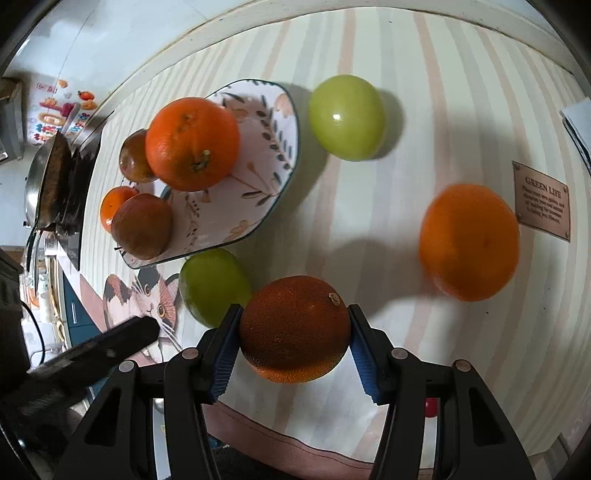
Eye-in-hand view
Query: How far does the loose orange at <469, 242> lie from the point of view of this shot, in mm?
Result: About 84mm from the camera.
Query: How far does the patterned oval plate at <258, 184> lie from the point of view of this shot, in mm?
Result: About 174mm from the camera.
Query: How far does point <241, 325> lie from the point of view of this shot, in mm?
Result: About 102mm from the camera.
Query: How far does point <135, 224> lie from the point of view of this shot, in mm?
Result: About 167mm from the camera.
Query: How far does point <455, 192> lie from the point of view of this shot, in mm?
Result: About 95mm from the camera.
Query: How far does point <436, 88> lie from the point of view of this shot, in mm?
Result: About 124mm from the camera.
